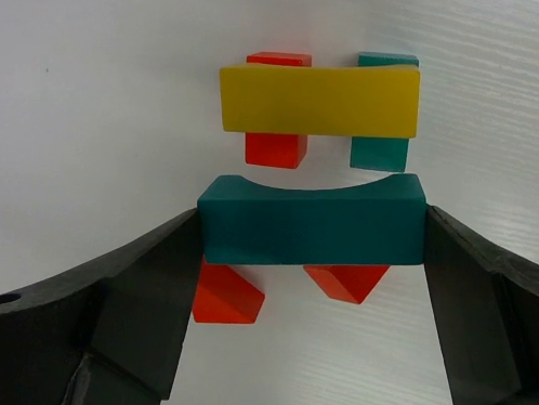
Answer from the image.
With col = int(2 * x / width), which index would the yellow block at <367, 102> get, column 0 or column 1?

Column 1

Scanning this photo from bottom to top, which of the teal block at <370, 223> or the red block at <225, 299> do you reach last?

The teal block

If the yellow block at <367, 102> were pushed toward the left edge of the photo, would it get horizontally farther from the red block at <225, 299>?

No

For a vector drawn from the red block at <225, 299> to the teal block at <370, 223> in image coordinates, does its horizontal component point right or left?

Right

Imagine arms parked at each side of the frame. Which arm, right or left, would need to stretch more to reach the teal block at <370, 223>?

Left

